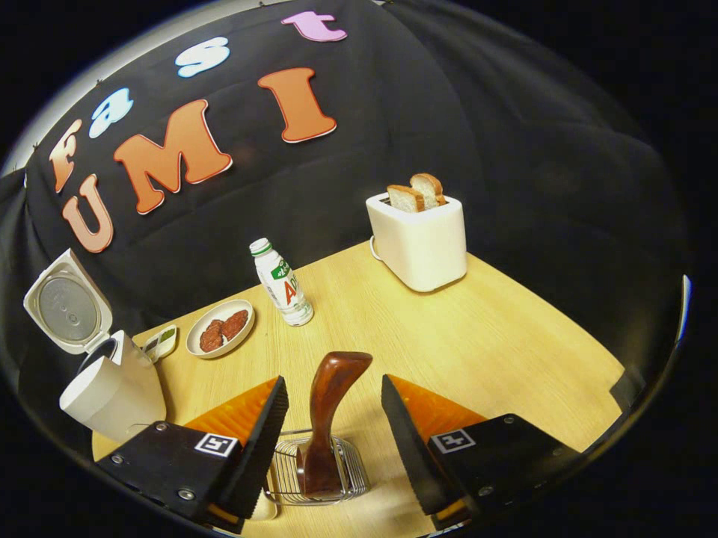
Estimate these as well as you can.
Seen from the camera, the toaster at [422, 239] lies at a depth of 14 inches.
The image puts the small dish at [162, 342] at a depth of 19 inches.
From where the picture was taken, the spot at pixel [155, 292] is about 25 inches away.
